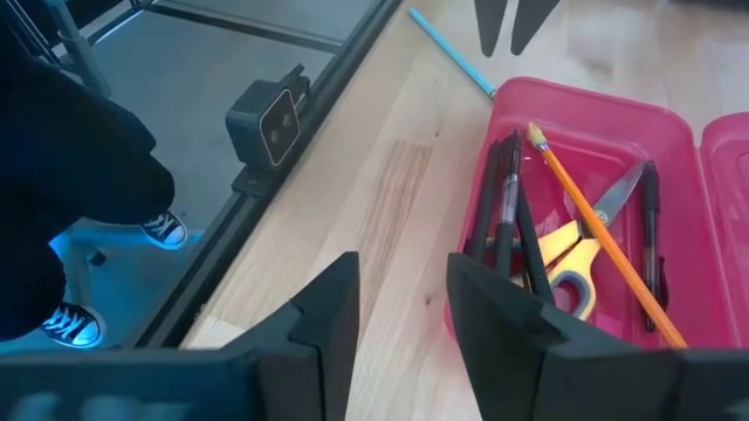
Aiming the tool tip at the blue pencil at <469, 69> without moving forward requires 8.2cm right and 5.6cm up.
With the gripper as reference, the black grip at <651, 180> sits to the right.
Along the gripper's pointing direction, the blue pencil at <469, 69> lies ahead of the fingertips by 29.7cm.
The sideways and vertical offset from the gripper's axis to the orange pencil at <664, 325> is 14.9cm right and 7.6cm down.
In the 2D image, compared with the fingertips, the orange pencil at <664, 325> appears lower.
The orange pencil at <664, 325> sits 20.7cm from the camera.
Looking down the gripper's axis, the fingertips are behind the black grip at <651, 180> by 17.0cm.
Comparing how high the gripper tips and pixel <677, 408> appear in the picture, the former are higher.
